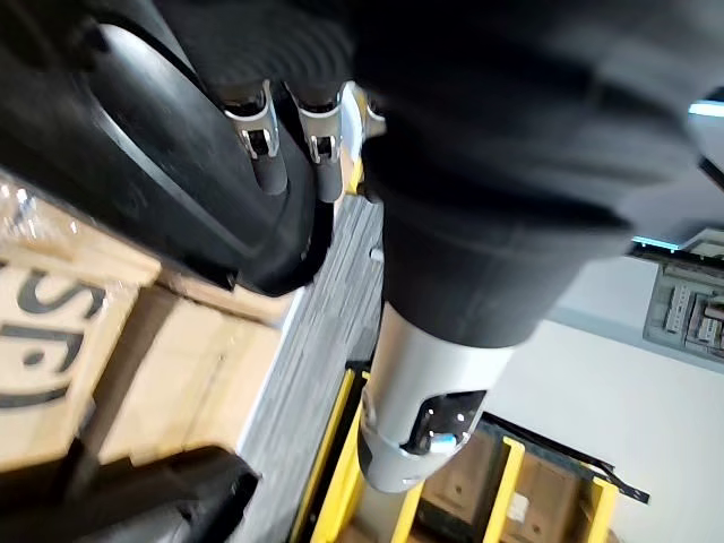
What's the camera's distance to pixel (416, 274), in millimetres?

74 millimetres or so.

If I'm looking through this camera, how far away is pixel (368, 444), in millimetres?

121 millimetres or so.

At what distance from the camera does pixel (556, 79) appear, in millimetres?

45 millimetres from the camera.

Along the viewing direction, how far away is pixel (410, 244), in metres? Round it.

Its depth is about 0.07 metres.

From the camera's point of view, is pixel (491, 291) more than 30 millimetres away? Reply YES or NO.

YES

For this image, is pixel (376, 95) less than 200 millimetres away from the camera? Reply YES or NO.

YES

